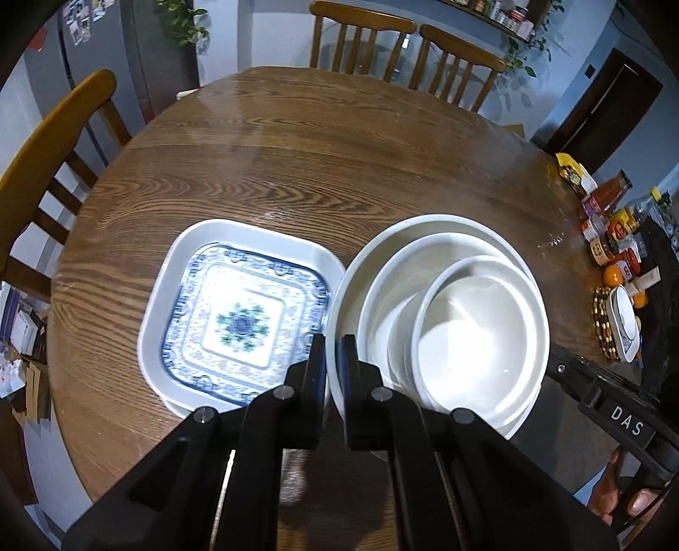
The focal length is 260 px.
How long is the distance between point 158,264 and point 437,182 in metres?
0.37

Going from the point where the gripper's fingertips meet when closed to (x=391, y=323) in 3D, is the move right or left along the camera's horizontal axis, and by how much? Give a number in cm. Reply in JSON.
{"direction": "right", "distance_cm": 2.5}

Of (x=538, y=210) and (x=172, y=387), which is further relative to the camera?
(x=538, y=210)

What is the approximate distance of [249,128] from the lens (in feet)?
1.06

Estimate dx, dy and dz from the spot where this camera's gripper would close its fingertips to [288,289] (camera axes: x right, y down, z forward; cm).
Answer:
(-4.2, -2.5, 7.4)

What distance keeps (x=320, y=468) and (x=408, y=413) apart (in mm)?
163

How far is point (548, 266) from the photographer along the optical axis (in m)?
0.32

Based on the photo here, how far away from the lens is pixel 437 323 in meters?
0.12

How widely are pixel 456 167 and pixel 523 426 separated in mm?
387

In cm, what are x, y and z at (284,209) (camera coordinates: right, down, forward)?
(-6.1, -7.4, 27.1)

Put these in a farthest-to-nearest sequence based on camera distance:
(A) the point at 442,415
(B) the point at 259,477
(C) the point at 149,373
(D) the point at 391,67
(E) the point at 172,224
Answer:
(D) the point at 391,67
(E) the point at 172,224
(C) the point at 149,373
(A) the point at 442,415
(B) the point at 259,477

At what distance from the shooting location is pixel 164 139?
0.29 metres

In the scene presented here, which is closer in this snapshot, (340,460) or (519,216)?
(340,460)

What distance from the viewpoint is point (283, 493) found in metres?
0.16

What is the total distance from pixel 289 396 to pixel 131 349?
0.692 ft

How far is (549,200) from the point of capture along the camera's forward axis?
411 mm

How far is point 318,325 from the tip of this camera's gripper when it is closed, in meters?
0.07

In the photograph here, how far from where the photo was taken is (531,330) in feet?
0.37

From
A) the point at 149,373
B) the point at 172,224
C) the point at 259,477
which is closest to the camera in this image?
the point at 259,477

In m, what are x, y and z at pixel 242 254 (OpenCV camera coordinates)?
(-0.082, -0.019, 0.205)

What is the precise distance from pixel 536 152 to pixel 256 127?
70.5cm

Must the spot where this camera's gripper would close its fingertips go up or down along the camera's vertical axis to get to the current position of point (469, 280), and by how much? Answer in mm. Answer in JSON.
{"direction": "up", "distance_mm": 33}

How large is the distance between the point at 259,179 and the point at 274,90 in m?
0.25

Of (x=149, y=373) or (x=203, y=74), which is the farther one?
(x=203, y=74)

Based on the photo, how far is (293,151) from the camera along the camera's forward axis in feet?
1.03

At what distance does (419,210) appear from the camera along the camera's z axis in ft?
1.00

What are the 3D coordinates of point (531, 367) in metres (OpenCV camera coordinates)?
(0.102, 0.049, 0.106)
